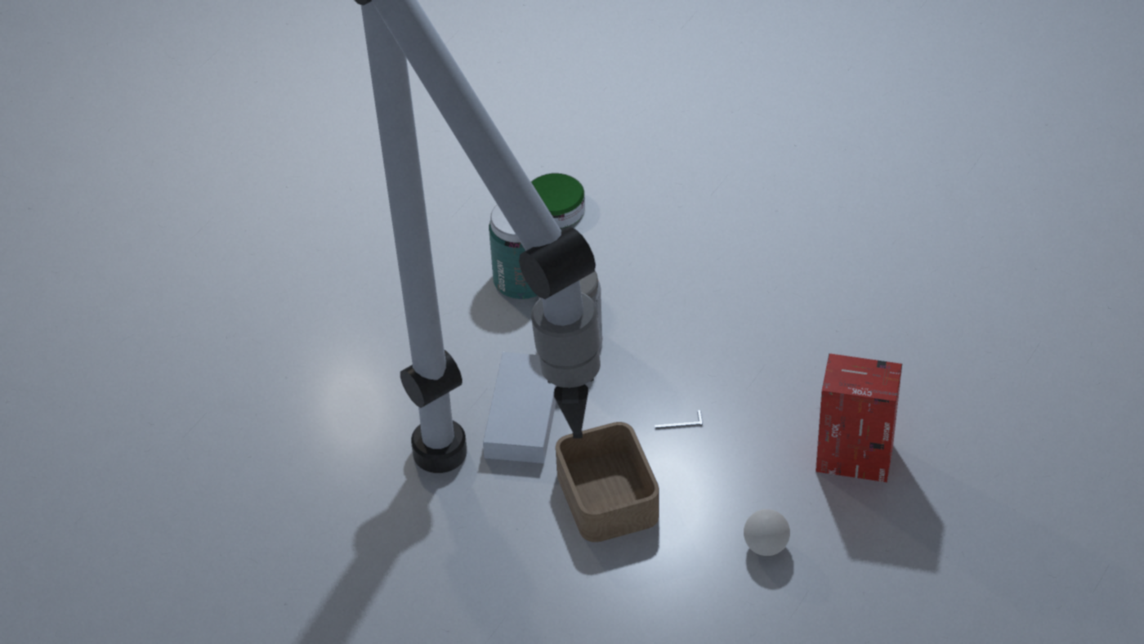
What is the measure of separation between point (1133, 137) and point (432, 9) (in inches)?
42.43

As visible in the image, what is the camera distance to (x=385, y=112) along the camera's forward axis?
2.433m

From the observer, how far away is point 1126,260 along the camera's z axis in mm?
3068

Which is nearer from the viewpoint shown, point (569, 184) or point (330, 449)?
point (330, 449)

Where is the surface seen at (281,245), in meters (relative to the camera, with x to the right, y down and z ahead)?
(-0.406, -0.107, 3.141)

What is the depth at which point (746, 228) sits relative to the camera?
10.283 ft

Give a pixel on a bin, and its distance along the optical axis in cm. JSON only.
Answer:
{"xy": [607, 482], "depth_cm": 282.9}

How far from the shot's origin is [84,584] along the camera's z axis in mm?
2751

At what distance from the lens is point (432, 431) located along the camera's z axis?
9.218 feet

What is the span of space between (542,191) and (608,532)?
0.592 meters

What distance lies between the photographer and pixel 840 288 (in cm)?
304.9

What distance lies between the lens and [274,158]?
3264mm

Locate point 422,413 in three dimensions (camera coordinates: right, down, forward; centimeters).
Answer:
(-18.5, 11.4, 279.3)

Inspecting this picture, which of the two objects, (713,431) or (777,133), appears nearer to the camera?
(713,431)

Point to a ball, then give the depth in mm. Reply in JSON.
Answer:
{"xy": [766, 532], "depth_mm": 2708}

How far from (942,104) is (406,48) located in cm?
123.1

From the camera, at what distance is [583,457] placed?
2850 millimetres

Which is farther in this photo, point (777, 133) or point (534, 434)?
point (777, 133)

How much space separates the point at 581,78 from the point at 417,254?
0.848 metres
